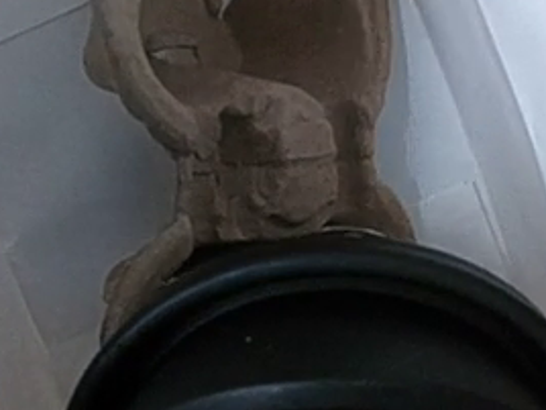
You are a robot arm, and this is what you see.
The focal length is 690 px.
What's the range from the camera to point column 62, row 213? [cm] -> Depth: 20.6 cm.
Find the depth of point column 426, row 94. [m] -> Somewhere near 0.194 m.
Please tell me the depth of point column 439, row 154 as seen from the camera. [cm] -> Close to 19.7 cm.
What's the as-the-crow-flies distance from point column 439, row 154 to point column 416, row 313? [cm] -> Best guess: 12.1 cm.
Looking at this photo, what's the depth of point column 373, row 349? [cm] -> It's about 7.6 cm away.
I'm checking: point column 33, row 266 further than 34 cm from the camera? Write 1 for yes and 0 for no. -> 0
